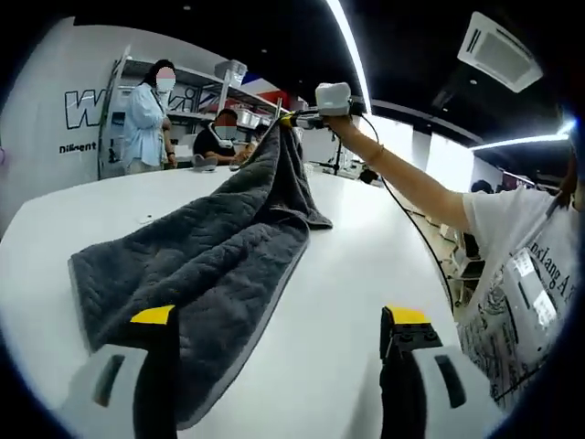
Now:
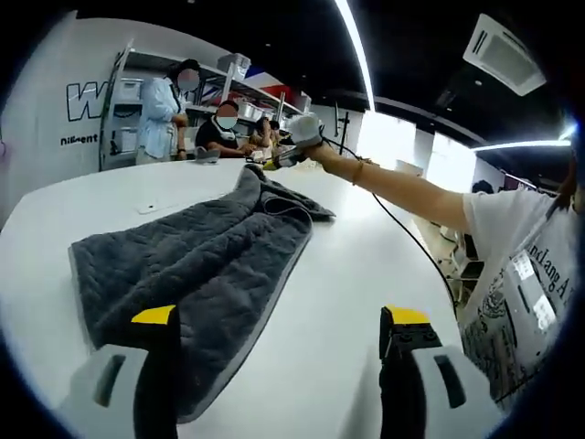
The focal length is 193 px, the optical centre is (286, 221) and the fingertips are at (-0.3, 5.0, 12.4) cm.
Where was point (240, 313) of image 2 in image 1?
[236, 324]
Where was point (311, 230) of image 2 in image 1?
[308, 238]
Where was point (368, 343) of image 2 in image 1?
[369, 351]
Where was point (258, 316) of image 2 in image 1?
[253, 327]
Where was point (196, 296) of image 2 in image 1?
[193, 308]
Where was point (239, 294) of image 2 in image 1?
[235, 305]
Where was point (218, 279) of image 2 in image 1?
[215, 290]
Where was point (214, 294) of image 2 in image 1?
[210, 306]
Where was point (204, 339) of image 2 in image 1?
[201, 350]
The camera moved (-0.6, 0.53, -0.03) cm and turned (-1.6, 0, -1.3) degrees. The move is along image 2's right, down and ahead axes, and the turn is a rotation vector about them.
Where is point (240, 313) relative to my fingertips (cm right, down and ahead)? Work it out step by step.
Match in image 1: (236, 324)
Lens distortion: too large to triangulate
Depth by eye: about 16.0 cm
Right of the camera: about -4.2 cm
Down from the camera: about 8.4 cm
From the fingertips = (right, down, depth) - fingertips = (-4.2, 8.4, 16.0) - (-0.3, 5.0, 12.4) = (-3.9, 3.4, 3.6) cm
Between the fingers? no
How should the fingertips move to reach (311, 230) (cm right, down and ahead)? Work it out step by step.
Match in image 1: (308, 238)
Lens distortion: small
Corrected for the turn = (308, 238) rotated by (1.6, 0, 1.3) degrees = (308, 233)
Parallax in x = 308 - 311 = -3 px, too small to triangulate
Depth by eye: about 35.7 cm
Right of the camera: about 4.6 cm
Down from the camera: about 1.5 cm
From the fingertips = (right, down, depth) - fingertips = (4.6, 1.5, 35.7) - (-0.3, 5.0, 12.4) = (4.9, -3.5, 23.3) cm
Between the fingers? no
